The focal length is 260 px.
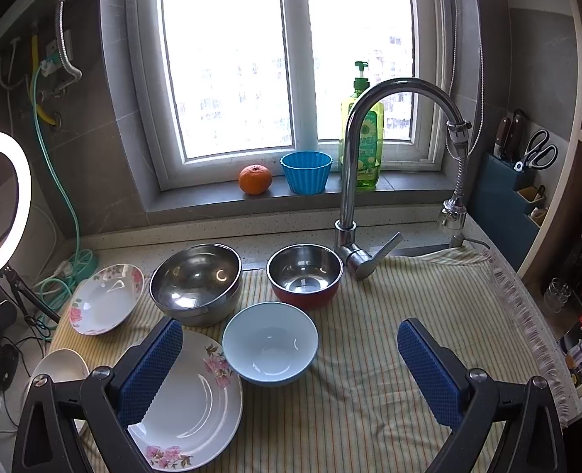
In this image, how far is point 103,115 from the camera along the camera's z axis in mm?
391

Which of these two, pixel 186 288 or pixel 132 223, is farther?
pixel 132 223

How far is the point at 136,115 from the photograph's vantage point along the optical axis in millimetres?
485

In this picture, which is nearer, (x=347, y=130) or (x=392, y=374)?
(x=392, y=374)

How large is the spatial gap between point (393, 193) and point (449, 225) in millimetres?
207

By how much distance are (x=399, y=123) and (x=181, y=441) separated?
845 millimetres

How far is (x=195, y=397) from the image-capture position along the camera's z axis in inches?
10.12

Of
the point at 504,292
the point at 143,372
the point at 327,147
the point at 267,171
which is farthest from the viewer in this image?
the point at 327,147

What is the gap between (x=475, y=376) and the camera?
60 mm

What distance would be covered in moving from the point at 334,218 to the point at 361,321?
0.278 metres

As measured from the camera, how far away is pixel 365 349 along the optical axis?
1.027 ft

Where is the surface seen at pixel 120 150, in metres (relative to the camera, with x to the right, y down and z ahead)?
(-0.372, -0.191, 0.447)

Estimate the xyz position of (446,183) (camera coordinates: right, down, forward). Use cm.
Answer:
(41.3, -14.2, 57.9)

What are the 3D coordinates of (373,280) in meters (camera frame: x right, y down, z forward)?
(0.139, 0.074, 0.411)

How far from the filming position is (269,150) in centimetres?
61.9

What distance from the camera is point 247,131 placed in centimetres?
60.5

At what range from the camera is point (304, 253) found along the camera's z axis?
0.416 m

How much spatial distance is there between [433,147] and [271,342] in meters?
0.672

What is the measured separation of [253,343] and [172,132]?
533 mm

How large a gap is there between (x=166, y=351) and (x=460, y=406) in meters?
0.111

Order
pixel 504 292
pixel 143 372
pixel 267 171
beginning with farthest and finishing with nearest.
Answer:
pixel 267 171
pixel 504 292
pixel 143 372

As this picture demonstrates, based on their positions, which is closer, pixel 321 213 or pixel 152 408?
pixel 152 408

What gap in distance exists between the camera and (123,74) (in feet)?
1.313
